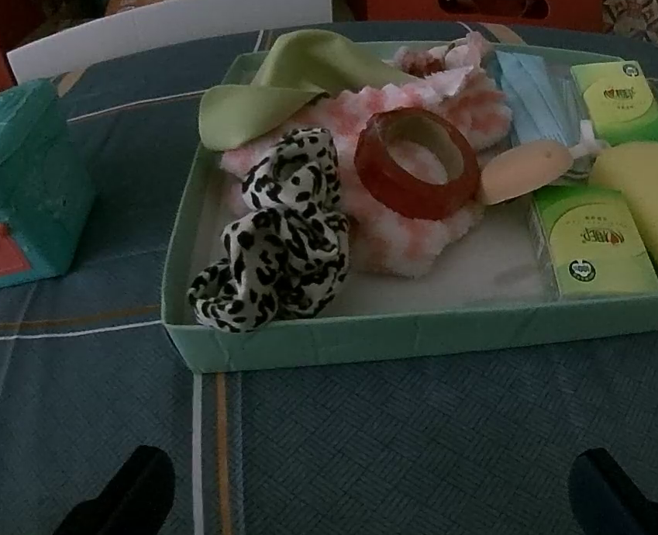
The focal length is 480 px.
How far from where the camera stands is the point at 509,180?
0.188m

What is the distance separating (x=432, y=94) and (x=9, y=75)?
1.846 feet

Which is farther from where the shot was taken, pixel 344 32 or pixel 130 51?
pixel 130 51

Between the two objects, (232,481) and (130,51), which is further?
(130,51)

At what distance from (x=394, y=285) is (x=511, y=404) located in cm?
6.7

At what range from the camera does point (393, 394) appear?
0.534ft

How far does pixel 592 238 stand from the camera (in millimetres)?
173

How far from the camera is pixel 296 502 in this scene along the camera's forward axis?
13.8 cm

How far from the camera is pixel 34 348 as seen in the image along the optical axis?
0.622 feet

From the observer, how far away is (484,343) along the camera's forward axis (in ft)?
0.546

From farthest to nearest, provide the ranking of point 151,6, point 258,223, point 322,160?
1. point 151,6
2. point 322,160
3. point 258,223

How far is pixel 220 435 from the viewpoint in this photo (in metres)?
0.157

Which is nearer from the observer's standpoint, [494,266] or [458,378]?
[458,378]

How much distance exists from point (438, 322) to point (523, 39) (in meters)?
0.370

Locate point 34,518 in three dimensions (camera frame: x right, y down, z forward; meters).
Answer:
(-0.113, 0.089, 0.135)

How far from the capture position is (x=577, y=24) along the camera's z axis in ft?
1.715

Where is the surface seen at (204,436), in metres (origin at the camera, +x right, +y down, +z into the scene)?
(-0.045, 0.058, 0.157)

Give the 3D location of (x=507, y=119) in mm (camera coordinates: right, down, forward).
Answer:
(93, -81, 234)

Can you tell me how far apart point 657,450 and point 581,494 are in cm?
8.3

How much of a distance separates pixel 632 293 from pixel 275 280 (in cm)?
13.2

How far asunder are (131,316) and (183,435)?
2.56 inches

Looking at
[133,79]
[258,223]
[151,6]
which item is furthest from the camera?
[151,6]

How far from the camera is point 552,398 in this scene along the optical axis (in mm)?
155
